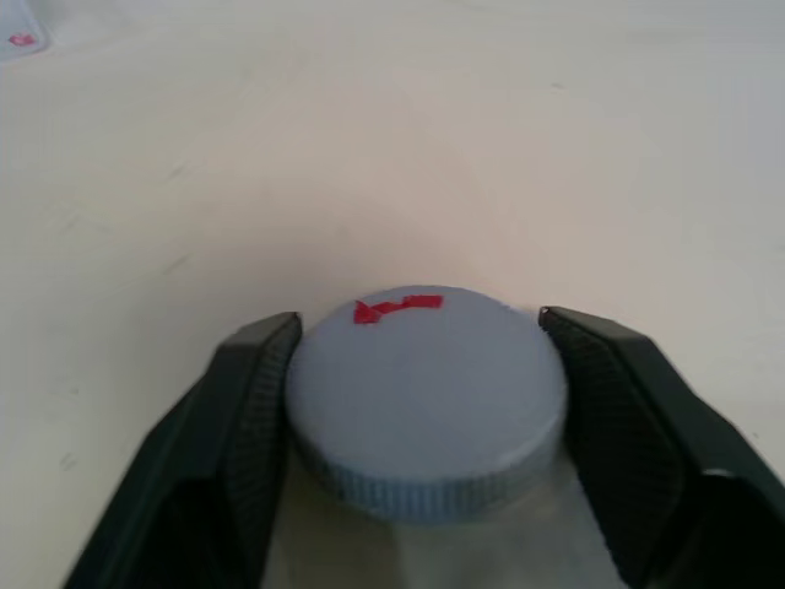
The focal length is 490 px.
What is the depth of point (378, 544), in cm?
8.1
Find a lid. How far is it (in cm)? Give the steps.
Position in the image: (423, 400)
Opposite edges: (293, 426), (564, 381)
Size in the image = √((564 - 293)² + (426 - 381)²) = 275 px
True size ≈ 4.4 cm
Depth = focal length × true size / size in the image = 490 × 4.4 / 275 = 7.8 cm
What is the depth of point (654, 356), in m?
0.070
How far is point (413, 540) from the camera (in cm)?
8.1
